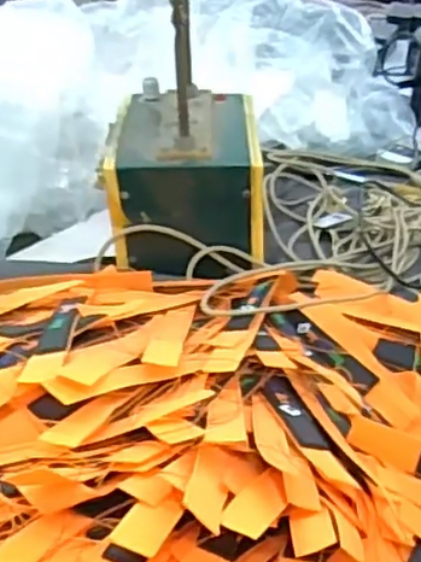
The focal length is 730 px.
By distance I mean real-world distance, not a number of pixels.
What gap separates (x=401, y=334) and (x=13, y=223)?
36.8 cm

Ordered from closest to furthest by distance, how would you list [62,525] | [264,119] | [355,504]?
[62,525], [355,504], [264,119]

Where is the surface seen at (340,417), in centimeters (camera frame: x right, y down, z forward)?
(8.5, 8.9, 46.6)

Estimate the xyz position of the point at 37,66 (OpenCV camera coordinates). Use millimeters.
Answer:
(-180, -223, 810)

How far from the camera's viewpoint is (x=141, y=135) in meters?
0.67

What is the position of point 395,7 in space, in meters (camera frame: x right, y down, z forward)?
(0.407, -0.597, 1.634)

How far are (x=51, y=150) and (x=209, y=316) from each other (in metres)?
0.28

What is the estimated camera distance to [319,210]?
0.79 meters

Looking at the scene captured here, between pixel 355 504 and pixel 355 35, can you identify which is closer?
pixel 355 504

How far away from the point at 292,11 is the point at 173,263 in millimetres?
461

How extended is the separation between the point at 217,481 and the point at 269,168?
53.9cm

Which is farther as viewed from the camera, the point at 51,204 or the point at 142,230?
the point at 51,204

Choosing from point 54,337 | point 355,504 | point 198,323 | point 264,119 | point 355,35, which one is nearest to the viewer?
point 355,504

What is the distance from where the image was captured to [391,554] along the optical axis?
364 mm

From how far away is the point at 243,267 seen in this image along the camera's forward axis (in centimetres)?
65.7

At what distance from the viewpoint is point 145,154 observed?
0.63 meters

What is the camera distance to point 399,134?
35.93 inches

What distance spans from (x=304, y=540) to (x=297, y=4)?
774 millimetres

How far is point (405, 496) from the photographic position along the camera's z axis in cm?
40.4

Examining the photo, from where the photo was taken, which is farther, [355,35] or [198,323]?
[355,35]

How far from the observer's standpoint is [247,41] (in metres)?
0.92

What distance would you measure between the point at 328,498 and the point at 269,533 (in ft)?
0.12

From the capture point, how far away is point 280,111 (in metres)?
0.85
